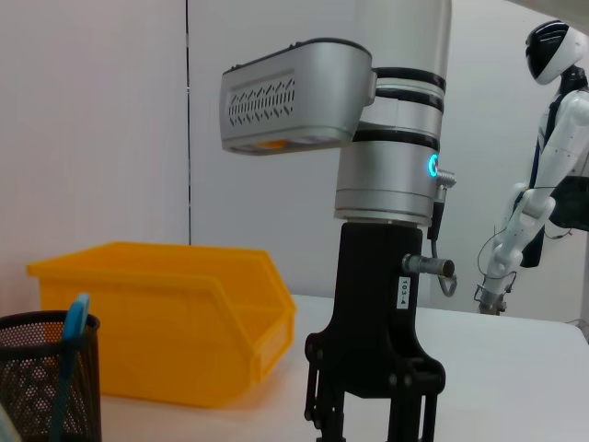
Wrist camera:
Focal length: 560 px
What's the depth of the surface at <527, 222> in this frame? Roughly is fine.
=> 183cm
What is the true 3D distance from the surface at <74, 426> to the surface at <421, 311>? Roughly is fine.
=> 54cm
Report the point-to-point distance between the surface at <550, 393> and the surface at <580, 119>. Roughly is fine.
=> 142cm
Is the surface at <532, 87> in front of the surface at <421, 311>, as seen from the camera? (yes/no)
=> no
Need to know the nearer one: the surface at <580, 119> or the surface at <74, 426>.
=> the surface at <74, 426>
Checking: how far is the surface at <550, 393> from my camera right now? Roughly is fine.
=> 53cm
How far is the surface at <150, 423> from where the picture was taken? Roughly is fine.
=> 47cm
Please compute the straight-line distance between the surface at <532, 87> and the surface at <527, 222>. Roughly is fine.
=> 68cm
